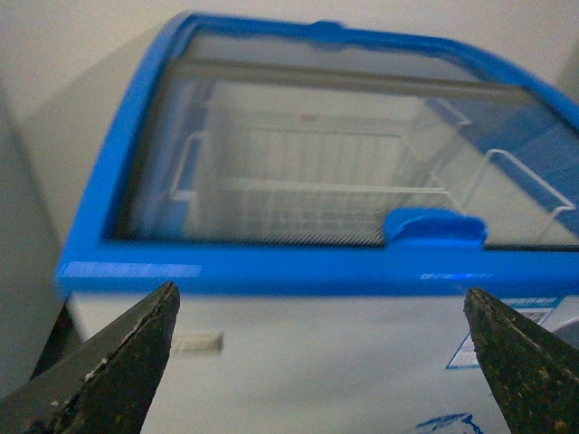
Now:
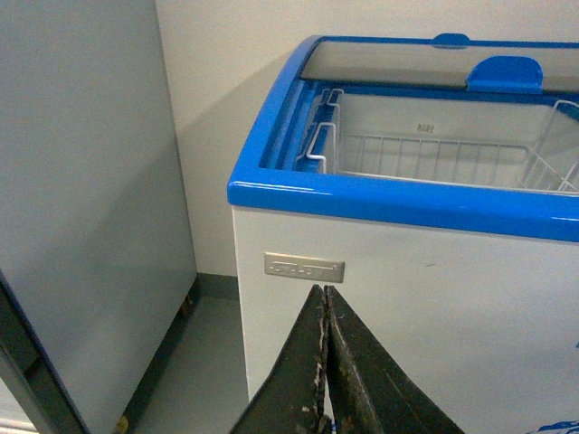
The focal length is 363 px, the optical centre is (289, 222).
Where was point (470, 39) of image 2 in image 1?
[347, 27]
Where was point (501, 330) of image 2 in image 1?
[384, 367]
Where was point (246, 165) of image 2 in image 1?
[85, 240]
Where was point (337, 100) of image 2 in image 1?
[212, 97]
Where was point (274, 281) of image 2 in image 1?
hidden
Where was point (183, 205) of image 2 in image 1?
[40, 206]
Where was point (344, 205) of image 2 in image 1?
[214, 286]
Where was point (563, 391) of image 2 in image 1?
[434, 398]
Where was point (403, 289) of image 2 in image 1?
[289, 350]
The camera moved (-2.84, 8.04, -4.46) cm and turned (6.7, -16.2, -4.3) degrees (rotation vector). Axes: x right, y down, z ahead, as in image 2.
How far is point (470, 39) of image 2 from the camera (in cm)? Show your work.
Same point in image 1: (347, 27)
Lens distortion: small
Corrected for the turn = (347, 27) rotated by (-6.7, 16.2, 4.3) degrees = (468, 72)
Parallax in y = 72 − 39 = 33 px
Pixels from centre = 72 − 222 = -150 px
Depth = (focal length × move down − pixels from centre × move ahead) / parallax = (363 × 8.04 − (-150) × (-4.46)) / 33 = (2918.52 − 669) / 33 = 2249.52 / 33 = 68.2 cm
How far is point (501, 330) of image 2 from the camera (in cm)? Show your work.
Same point in image 1: (384, 367)
Lens distortion: small
Corrected for the turn = (384, 367) rotated by (-6.7, 16.2, 4.3) degrees = (501, 454)
Parallax in y = 454 − 330 = 124 px
Pixels from centre = 454 − 222 = 232 px
Depth = (focal length × move down − pixels from centre × move ahead) / parallax = (363 × 8.04 − 232 × (-4.46)) / 124 = (2918.52 − (-1034.72)) / 124 = 3953.24 / 124 = 31.9 cm
